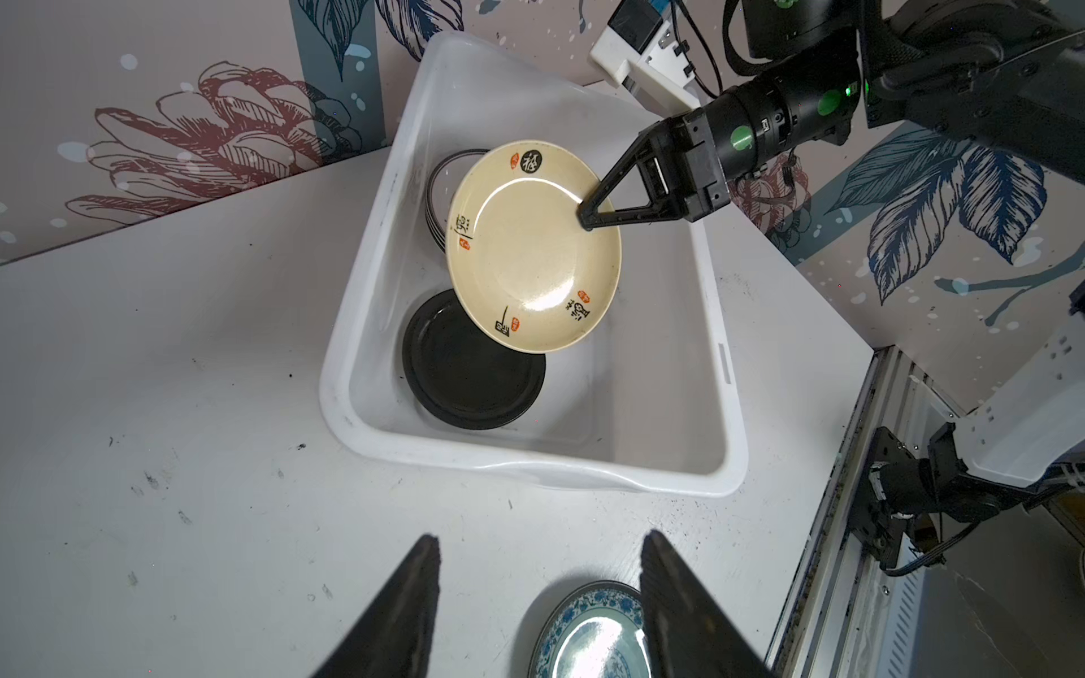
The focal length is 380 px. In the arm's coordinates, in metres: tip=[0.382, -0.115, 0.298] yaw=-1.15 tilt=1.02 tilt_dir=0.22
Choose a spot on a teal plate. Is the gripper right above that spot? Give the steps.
Teal plate: pixel (589, 643)
Going straight down, the gripper lands at: (431, 564)
Error right in the image ≈ 0.146 m
Error up in the image ≈ -0.059 m
Image right, in the arm's axes = (cos(yaw), sin(yaw)) = (cos(-1.15), sin(-1.15)) = (0.408, -0.913)
Image up, in the arm's axes = (-sin(yaw), cos(yaw)) = (0.913, 0.408)
Move = error right × image right + error up × image up = 0.146 × (0.408, -0.913) + (-0.059) × (0.913, 0.408) = (0.006, -0.157) m
Target = tip + move = (0.382, -0.115) + (0.006, -0.157) = (0.388, -0.272) m
Length of the move = √(0.006² + (-0.157)²) = 0.157 m
Lined up (within 0.02 m)? 0.157 ≥ 0.02, so no
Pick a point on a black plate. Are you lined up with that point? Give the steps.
Black plate: pixel (476, 382)
Going straight down, the gripper lands at: (431, 564)
Error right in the image ≈ 0.023 m
Error up in the image ≈ 0.153 m
Image right, in the arm's axes = (cos(yaw), sin(yaw)) = (cos(-1.15), sin(-1.15)) = (0.408, -0.913)
Image up, in the arm's axes = (-sin(yaw), cos(yaw)) = (0.913, 0.408)
Move = error right × image right + error up × image up = 0.023 × (0.408, -0.913) + 0.153 × (0.913, 0.408) = (0.149, 0.041) m
Target = tip + move = (0.382, -0.115) + (0.149, 0.041) = (0.531, -0.074) m
Length of the move = √(0.149² + 0.041²) = 0.155 m
Lined up (within 0.02 m)? 0.155 ≥ 0.02, so no
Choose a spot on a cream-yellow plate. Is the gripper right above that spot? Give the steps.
Cream-yellow plate: pixel (533, 269)
Going straight down, the gripper lands at: (431, 564)
Error right in the image ≈ 0.043 m
Error up in the image ≈ 0.196 m
Image right, in the arm's axes = (cos(yaw), sin(yaw)) = (cos(-1.15), sin(-1.15)) = (0.408, -0.913)
Image up, in the arm's axes = (-sin(yaw), cos(yaw)) = (0.913, 0.408)
Move = error right × image right + error up × image up = 0.043 × (0.408, -0.913) + 0.196 × (0.913, 0.408) = (0.196, 0.041) m
Target = tip + move = (0.382, -0.115) + (0.196, 0.041) = (0.578, -0.074) m
Length of the move = √(0.196² + 0.041²) = 0.200 m
Lined up (within 0.02 m)? 0.200 ≥ 0.02, so no
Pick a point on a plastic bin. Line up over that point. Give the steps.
Plastic bin: pixel (661, 403)
Going straight down, the gripper lands at: (431, 564)
Error right in the image ≈ 0.203 m
Error up in the image ≈ 0.131 m
Image right, in the arm's axes = (cos(yaw), sin(yaw)) = (cos(-1.15), sin(-1.15)) = (0.408, -0.913)
Image up, in the arm's axes = (-sin(yaw), cos(yaw)) = (0.913, 0.408)
Move = error right × image right + error up × image up = 0.203 × (0.408, -0.913) + 0.131 × (0.913, 0.408) = (0.202, -0.132) m
Target = tip + move = (0.382, -0.115) + (0.202, -0.132) = (0.584, -0.247) m
Length of the move = √(0.202² + (-0.132)²) = 0.241 m
Lined up before moving (within 0.02 m)? 0.241 ≥ 0.02, so no
